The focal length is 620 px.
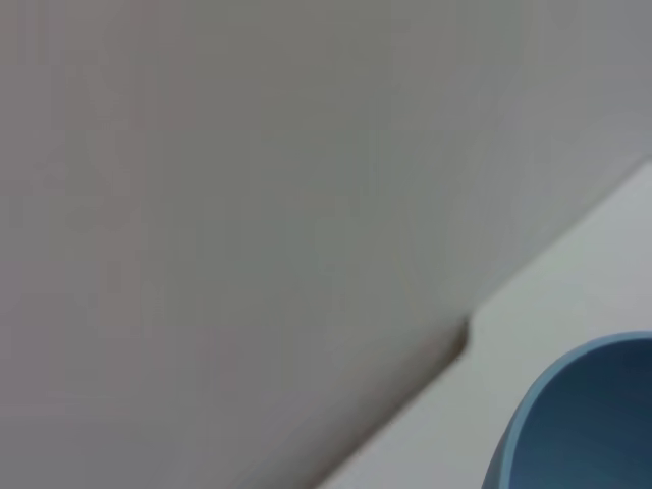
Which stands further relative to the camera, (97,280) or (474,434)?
(474,434)

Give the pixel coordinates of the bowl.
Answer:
(576, 424)

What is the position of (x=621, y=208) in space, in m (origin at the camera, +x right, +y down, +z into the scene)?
(0.285, -0.037, 0.590)

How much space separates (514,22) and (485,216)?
5.58 inches

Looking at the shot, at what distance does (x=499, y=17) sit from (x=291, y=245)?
8.14 inches

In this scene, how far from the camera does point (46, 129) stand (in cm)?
22.6

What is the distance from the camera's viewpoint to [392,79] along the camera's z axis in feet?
1.15

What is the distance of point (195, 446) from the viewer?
338 mm

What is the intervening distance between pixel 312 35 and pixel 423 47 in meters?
0.09

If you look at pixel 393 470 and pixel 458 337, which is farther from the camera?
pixel 458 337

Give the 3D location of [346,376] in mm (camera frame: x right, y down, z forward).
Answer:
(19, 87, 419)

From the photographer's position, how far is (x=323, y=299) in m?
0.37

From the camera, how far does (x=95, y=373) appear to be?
27.6 centimetres

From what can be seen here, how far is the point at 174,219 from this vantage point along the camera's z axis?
0.28 meters

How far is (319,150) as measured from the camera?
1.076 feet

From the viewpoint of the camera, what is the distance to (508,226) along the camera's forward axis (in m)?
0.52

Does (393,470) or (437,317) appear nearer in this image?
(393,470)

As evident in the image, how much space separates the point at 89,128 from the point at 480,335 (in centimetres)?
32.7
